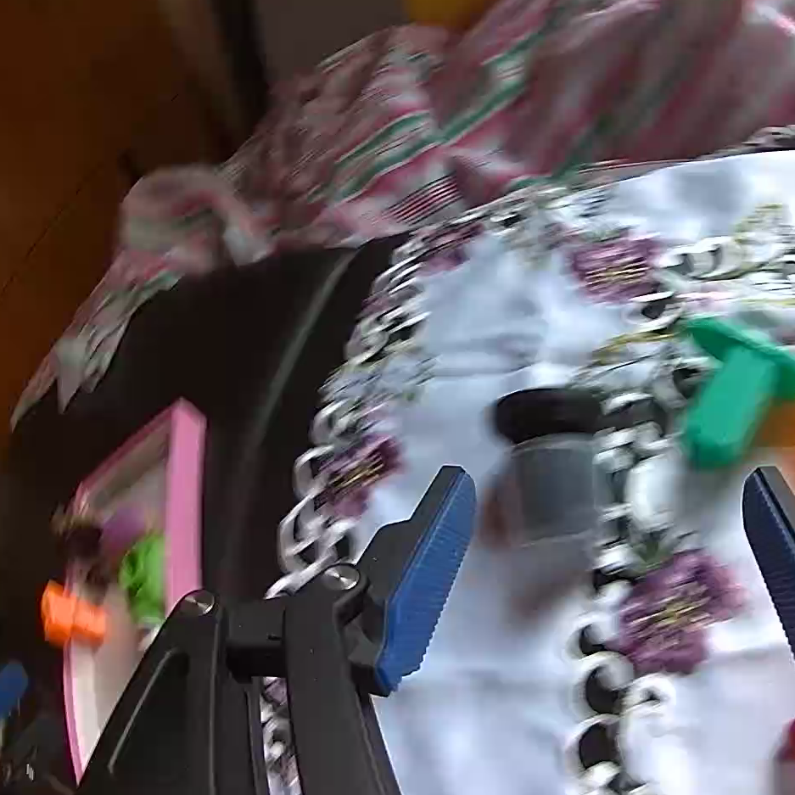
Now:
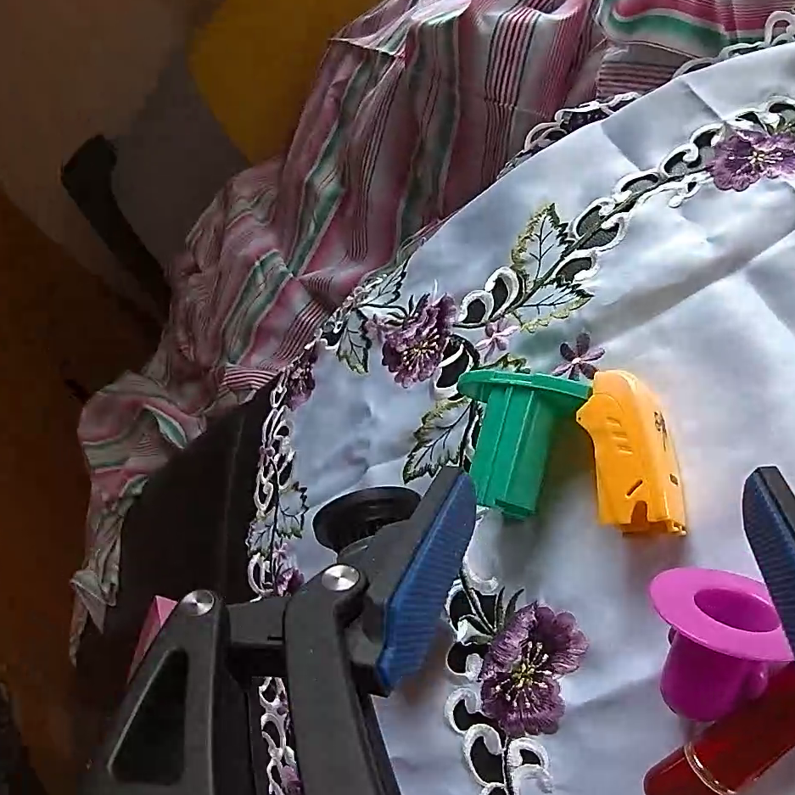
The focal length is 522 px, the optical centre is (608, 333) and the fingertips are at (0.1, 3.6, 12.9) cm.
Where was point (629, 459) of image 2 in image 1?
out of view
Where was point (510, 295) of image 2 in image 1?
[726, 265]
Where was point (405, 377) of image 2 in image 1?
[589, 294]
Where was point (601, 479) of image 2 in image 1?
out of view
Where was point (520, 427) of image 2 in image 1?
[752, 385]
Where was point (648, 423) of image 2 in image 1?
out of view
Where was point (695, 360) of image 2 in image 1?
out of view
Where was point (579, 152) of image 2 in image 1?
out of view
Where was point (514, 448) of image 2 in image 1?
[743, 402]
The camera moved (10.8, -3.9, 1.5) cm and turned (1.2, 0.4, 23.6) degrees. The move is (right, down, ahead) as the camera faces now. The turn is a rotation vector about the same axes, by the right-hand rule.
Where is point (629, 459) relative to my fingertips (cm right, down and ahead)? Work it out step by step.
Same point in image 1: out of view, so can't triangulate
Depth ≈ 19.4 cm
Right of the camera = (x − centre x) × depth ÷ focal length = (629 − 608) × 19.4 ÷ 522 = 0.8 cm
Down from the camera = (y − centre y) × depth ÷ focal length = (459 − 333) × 19.4 ÷ 522 = 4.7 cm
From the fingertips = (right, down, depth) − fingertips = (0.8, 4.7, 19.4) − (0.1, 3.6, 12.9) = (0.7, 1.1, 6.5) cm
Would closing now pinch that exact spot? no
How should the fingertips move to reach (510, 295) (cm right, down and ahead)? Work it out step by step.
Same point in image 1: (726, 265)
Lens distortion: small
Without the rotation = (726, 265) rotated by (-1.2, -0.4, -23.6) degrees = (687, 235)
Disparity in x = 687 − 510 = 177 px
Pixels from centre = 687 − 608 = 79 px
Depth = (focal length × move right − pixels from centre × move ahead) ÷ disparity = (522 × 10.8 − 79 × 1.5) ÷ 177 = (5637.6 − 118.5) ÷ 177 = 5519.1 ÷ 177 = 31.2 cm
Right of the camera = (x − centre x) × depth ÷ focal length = (510 − 608) × 31.2 ÷ 522 = -5.9 cm
Down from the camera = (y − centre y) × depth ÷ focal length = (295 − 333) × 31.2 ÷ 522 = -2.3 cm
From the fingertips = (right, down, depth) − fingertips = (-5.9, -2.3, 31.2) − (0.1, 3.6, 12.9) = (-6.0, -5.9, 18.3) cm
Would closing now pinch that exact spot? no
